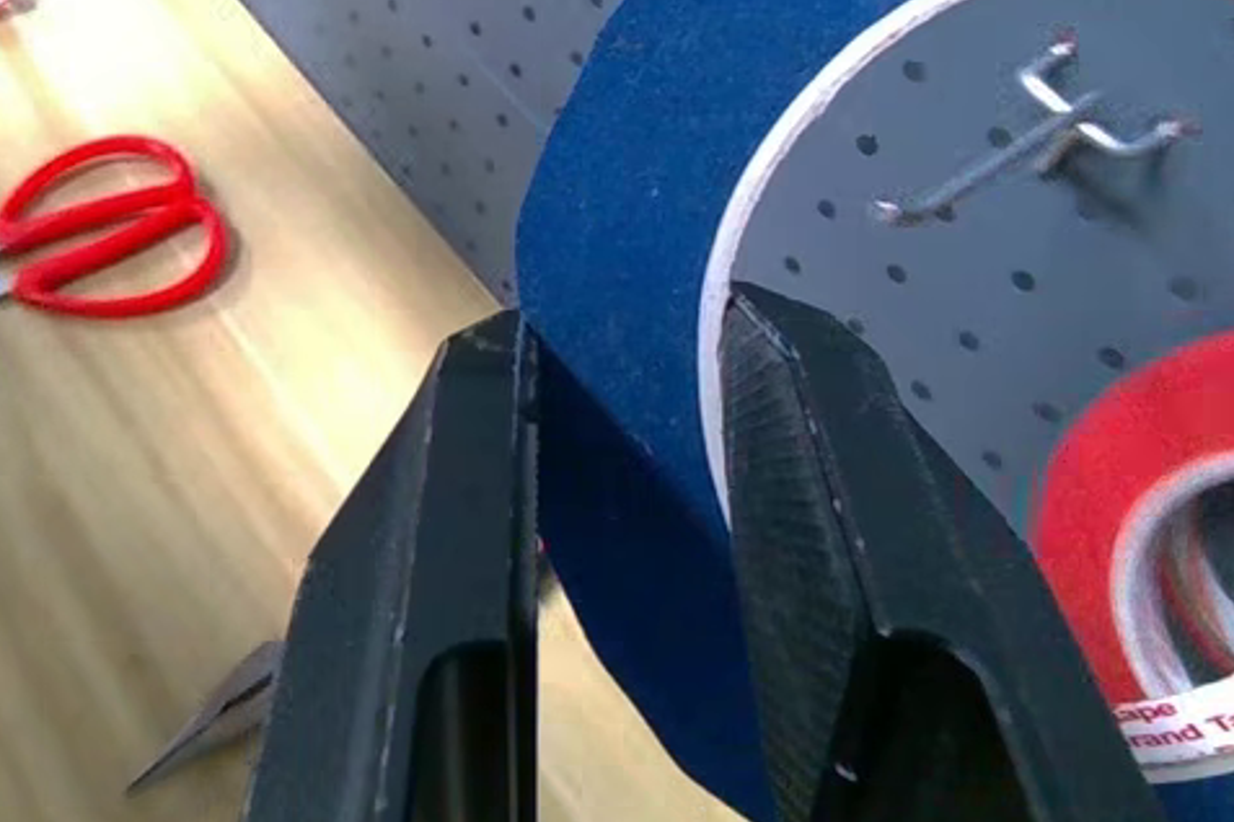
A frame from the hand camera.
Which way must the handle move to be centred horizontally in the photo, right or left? right
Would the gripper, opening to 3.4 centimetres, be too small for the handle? yep
